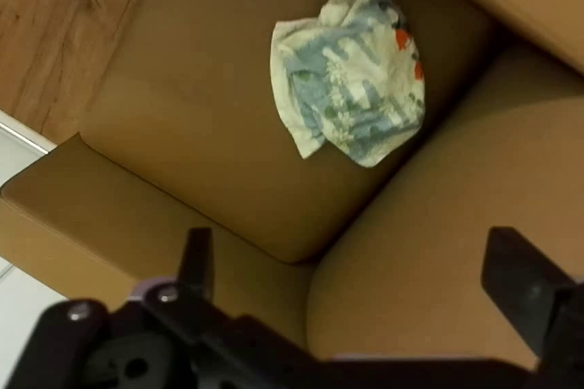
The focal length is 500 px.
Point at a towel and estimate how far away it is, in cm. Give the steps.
Location: (348, 84)
Edges: (315, 17), (388, 153)
Size in the image = sqrt((388 - 315)**2 + (153 - 17)**2) = 154 px
True size ~ 24.8 cm
Depth = focal length * true size / size in the image = 500 * 24.8 / 154 = 80.5 cm
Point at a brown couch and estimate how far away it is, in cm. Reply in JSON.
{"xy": [548, 152], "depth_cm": 55.7}
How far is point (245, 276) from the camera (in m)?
0.866
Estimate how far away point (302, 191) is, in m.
0.875
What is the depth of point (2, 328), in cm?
99.4
